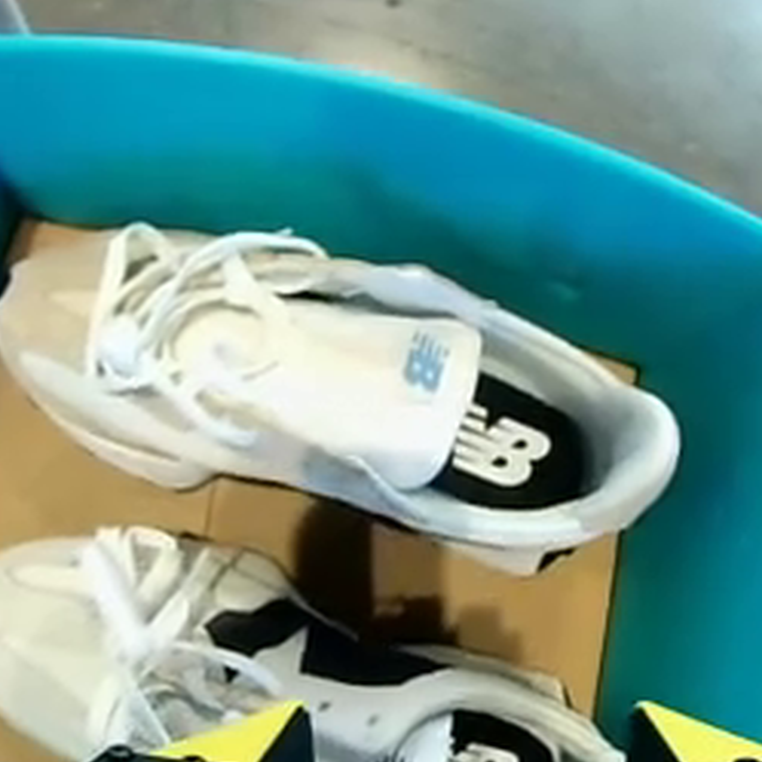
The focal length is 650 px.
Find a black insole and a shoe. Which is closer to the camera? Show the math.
Black insole: at (524, 454), depth ≈ 27.9 cm
Shoe: at (258, 356), depth ≈ 20.2 cm
Depths: 20.2 < 27.9
Answer: shoe
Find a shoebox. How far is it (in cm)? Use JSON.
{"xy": [720, 564], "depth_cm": 25.6}
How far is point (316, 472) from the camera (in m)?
0.205
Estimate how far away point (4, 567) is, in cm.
20.4
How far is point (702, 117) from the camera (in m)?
1.478
